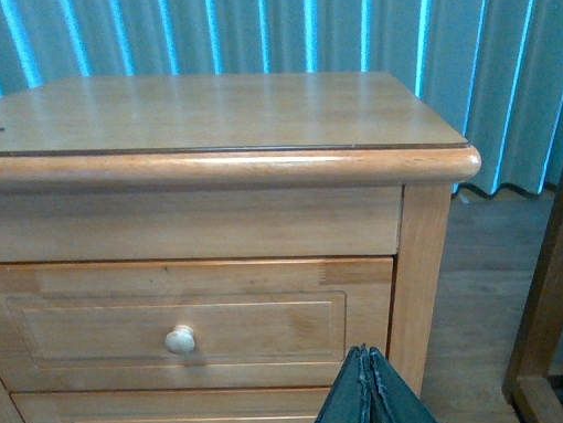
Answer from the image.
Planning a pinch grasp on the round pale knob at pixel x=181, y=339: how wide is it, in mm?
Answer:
The round pale knob at pixel x=181, y=339: about 25 millimeters.
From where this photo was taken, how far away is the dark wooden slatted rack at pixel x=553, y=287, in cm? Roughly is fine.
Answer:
Approximately 62 centimeters.
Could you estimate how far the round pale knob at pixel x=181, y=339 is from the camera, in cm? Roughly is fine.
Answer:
Close to 38 centimeters.
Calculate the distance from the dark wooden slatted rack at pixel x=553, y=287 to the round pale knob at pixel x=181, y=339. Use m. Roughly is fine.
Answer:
They're about 0.51 meters apart.
